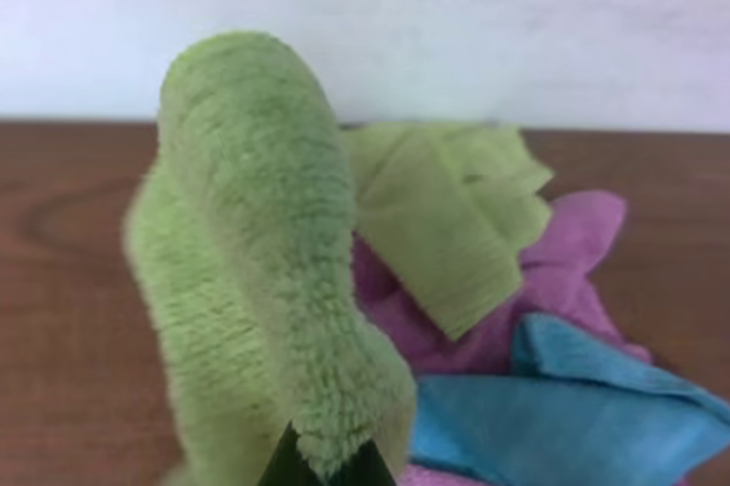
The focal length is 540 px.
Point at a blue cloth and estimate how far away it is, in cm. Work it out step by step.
Position in the image: (582, 433)
Endpoints: (446, 376), (697, 464)
Apparent size = sqrt((697 - 446)^2 + (464 - 376)^2) = 266 px
Physical size: about 17.5 cm
Depth = focal length * physical size / apparent size = 540 * 17.5 / 266 = 35.5 cm
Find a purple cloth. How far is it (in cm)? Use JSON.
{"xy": [561, 258], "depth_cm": 42.8}
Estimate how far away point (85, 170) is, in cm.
45.0
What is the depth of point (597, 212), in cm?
43.9
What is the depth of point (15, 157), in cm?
44.7
